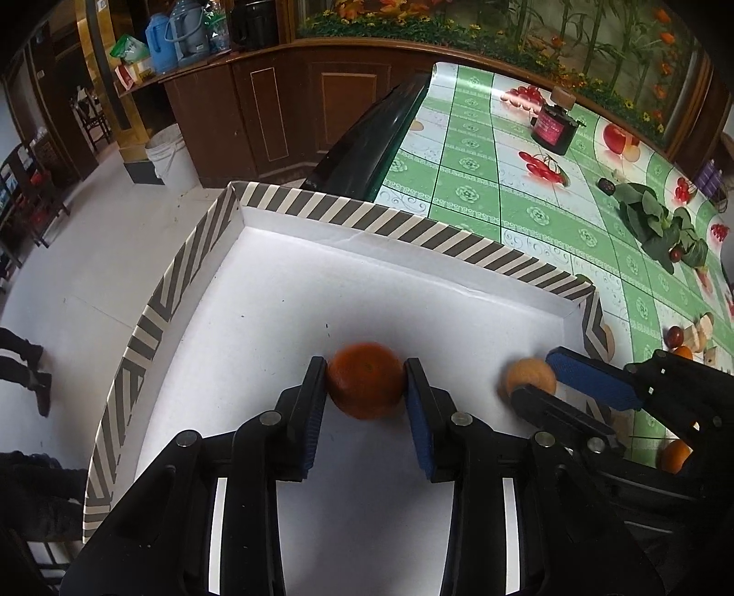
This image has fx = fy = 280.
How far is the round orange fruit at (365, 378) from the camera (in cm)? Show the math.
Actual size ≈ 3.1 cm
Edge pixels: (365, 343), (365, 419)
Apparent size = 419 − 343 = 76 px
Depth = focal length × actual size ÷ apparent size = 280 × 3.1 ÷ 76 = 11.4 cm
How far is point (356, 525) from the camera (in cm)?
9.6
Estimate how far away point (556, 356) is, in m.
0.118
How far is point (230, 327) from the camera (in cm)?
13.3
